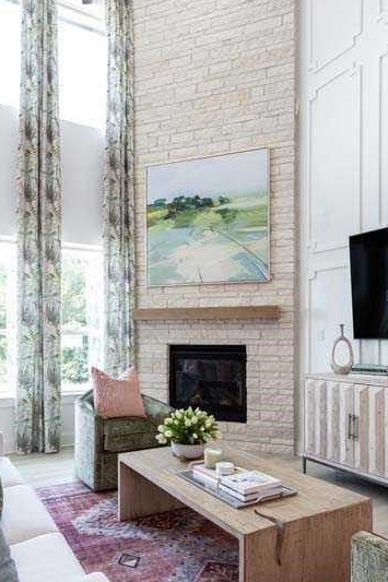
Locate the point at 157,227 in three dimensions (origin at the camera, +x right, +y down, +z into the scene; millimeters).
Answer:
(-411, -685, 5137)

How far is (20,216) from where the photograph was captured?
173 inches

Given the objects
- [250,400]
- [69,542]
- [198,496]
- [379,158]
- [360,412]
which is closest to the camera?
[198,496]

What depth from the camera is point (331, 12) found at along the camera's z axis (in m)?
4.39

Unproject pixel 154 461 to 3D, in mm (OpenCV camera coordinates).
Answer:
(-225, 973, 2493)

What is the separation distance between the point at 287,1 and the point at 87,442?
4.51 meters

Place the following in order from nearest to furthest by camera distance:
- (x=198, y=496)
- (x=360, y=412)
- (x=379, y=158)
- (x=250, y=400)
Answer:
(x=198, y=496)
(x=360, y=412)
(x=379, y=158)
(x=250, y=400)

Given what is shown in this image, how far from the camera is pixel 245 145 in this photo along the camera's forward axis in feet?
15.9

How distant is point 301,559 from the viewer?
1719mm

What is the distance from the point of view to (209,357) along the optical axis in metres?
4.86

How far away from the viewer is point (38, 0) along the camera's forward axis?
4.75 m

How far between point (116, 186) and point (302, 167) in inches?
78.0

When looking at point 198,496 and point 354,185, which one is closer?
point 198,496

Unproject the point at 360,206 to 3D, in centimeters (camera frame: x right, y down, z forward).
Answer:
(137, -68, 398)

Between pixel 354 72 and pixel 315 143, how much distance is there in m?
0.63

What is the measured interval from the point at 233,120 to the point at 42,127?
193 centimetres

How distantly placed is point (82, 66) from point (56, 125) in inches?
41.0

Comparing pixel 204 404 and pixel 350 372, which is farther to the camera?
pixel 204 404

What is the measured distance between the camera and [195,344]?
4883mm

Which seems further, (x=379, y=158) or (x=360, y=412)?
(x=379, y=158)

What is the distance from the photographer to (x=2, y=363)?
443 cm

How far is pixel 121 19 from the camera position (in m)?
5.43

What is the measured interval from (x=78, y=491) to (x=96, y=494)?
0.50ft
